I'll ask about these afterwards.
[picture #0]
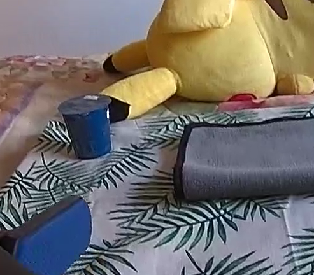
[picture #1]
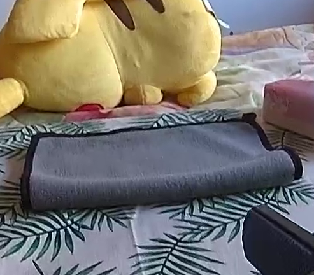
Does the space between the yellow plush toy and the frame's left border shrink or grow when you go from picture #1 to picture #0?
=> grow
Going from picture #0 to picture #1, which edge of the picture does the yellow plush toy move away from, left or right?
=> right
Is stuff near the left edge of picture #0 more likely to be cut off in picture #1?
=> yes
